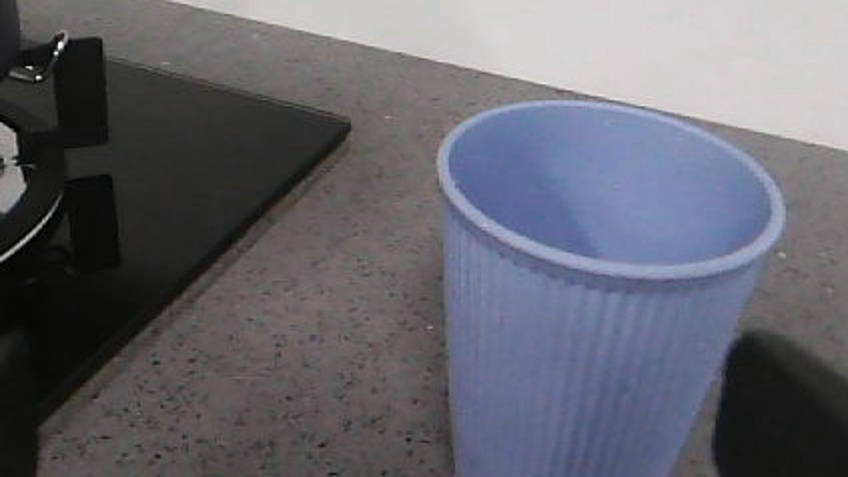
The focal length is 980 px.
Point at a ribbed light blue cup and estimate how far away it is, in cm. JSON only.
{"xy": [610, 237], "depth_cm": 28.7}
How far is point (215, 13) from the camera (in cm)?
61.7
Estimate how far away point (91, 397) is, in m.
0.32
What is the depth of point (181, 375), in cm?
32.7
